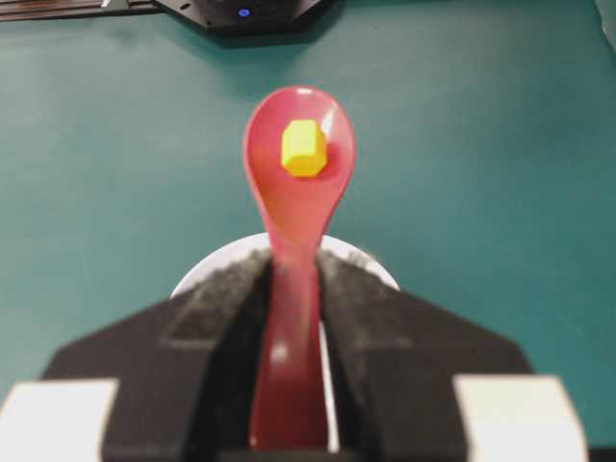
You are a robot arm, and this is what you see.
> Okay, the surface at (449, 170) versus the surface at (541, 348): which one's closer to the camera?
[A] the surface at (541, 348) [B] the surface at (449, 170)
A
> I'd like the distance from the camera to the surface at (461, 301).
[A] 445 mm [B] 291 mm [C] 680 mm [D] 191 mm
A
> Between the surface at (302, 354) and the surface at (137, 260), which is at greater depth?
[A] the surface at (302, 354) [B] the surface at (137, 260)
B
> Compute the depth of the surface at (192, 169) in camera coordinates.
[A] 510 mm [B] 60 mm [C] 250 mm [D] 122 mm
A
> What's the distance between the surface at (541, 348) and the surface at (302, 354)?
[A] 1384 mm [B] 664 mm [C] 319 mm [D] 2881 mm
C
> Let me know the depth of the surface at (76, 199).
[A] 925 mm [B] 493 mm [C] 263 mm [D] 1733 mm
B
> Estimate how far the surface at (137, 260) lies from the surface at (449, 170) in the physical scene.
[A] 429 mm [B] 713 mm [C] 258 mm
C
